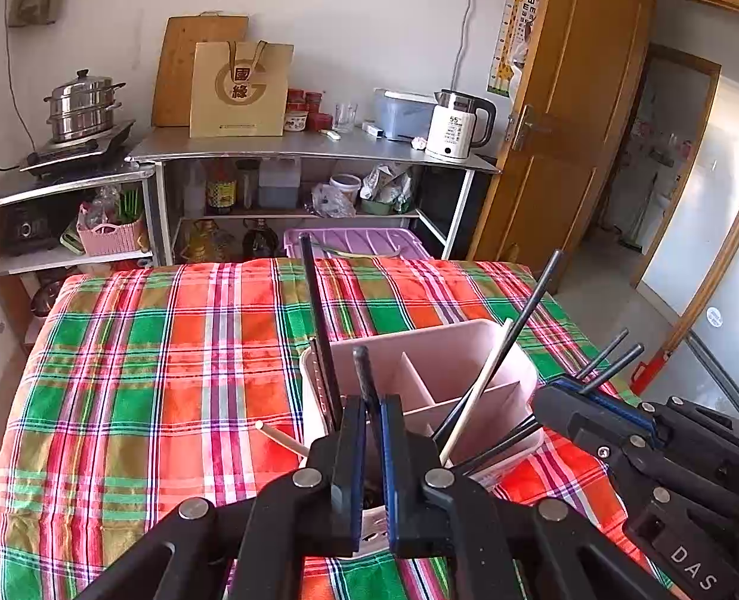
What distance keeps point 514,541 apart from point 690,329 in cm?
115.5

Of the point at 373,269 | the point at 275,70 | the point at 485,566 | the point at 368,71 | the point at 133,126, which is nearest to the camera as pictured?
the point at 485,566

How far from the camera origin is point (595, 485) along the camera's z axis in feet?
0.966

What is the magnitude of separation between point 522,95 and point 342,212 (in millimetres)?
831

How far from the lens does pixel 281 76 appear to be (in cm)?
98.0

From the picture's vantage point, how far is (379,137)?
128.4cm

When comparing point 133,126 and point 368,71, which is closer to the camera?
point 133,126

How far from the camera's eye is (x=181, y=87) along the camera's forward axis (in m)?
1.038

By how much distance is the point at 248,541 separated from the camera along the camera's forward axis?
0.186ft

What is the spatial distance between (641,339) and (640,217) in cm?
208.5

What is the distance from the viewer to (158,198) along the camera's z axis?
914 mm

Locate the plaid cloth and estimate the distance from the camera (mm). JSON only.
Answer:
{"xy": [142, 371], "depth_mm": 327}

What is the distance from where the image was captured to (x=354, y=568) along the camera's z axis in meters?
0.220

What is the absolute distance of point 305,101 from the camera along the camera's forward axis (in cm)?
124.3

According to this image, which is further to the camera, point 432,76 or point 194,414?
point 432,76

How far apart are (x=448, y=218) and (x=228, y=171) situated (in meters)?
0.859

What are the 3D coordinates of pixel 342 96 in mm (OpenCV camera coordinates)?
(-112, -816, 1309)

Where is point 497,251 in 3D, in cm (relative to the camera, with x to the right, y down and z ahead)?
(55.3, -21.3, 151.1)
